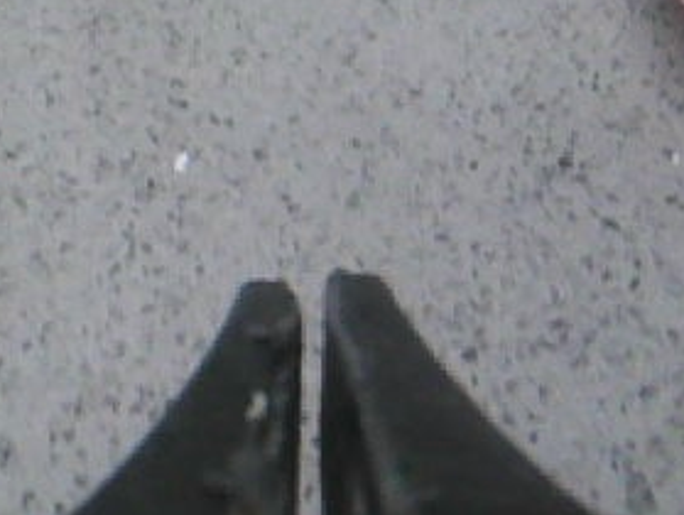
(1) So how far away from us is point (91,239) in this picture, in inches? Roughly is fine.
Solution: It's roughly 8 in from the lens.
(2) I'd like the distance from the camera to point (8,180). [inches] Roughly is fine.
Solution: It's about 9 in away.
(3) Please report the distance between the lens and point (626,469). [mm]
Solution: 167 mm from the camera.
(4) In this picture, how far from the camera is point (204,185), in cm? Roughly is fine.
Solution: Looks like 22 cm.
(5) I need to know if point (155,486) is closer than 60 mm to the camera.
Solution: no
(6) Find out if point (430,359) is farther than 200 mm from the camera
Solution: no
